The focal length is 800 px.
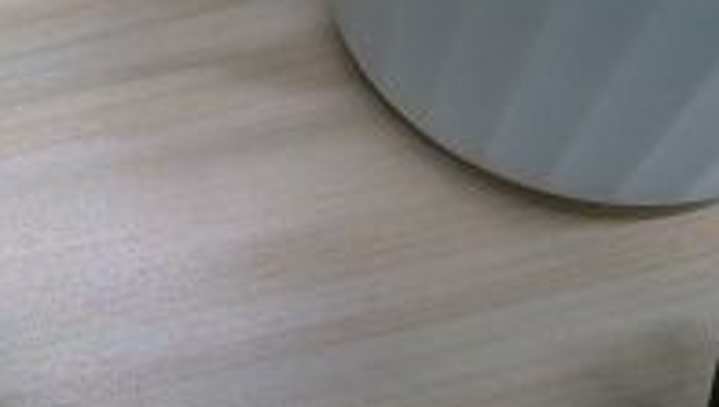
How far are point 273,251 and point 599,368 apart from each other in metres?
0.046

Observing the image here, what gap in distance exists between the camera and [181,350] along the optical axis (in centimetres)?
10.1

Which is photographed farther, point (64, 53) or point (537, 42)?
point (64, 53)

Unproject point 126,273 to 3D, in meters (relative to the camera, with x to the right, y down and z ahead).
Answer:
(-0.032, 0.009, 0.106)

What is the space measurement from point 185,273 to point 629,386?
0.060 m

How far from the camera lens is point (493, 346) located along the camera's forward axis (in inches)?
4.23

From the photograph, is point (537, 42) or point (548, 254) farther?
point (548, 254)

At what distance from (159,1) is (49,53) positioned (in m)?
0.020

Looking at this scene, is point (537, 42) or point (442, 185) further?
point (442, 185)

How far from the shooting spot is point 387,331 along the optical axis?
0.349 feet

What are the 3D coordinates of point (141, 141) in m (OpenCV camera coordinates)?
(-0.033, -0.009, 0.118)

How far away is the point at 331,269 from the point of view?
4.34 inches

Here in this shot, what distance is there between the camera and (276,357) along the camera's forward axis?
0.336ft

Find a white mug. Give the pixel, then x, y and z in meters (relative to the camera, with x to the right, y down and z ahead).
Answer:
(640,9), at (0.027, -0.019, 0.086)

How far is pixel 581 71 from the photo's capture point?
9.5cm

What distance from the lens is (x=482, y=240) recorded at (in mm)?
116

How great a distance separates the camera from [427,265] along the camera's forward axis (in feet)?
0.370

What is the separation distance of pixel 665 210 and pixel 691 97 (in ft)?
0.105
